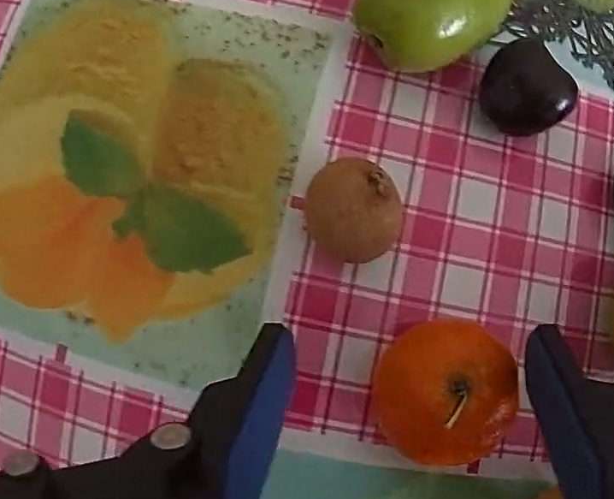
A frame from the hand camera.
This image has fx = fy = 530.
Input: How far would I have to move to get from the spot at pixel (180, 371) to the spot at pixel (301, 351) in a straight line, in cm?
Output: 3.5
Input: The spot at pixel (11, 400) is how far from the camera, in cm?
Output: 13.9
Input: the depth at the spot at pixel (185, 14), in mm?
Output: 158
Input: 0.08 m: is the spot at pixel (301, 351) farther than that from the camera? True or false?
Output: True.
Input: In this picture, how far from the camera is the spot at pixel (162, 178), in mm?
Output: 151
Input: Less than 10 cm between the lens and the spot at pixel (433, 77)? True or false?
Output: False.
